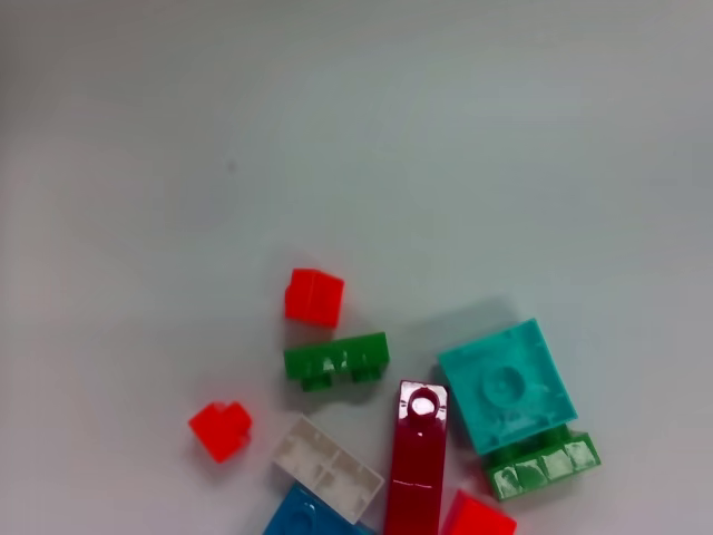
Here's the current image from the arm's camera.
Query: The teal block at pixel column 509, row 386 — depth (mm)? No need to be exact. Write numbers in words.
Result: Two hundred four millimetres
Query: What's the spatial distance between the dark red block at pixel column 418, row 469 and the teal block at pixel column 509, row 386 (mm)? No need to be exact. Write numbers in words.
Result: Thirty-seven millimetres
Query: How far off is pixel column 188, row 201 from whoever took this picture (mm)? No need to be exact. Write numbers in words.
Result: Two hundred twenty-eight millimetres
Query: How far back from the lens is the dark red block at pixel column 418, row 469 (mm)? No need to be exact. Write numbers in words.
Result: Two hundred millimetres
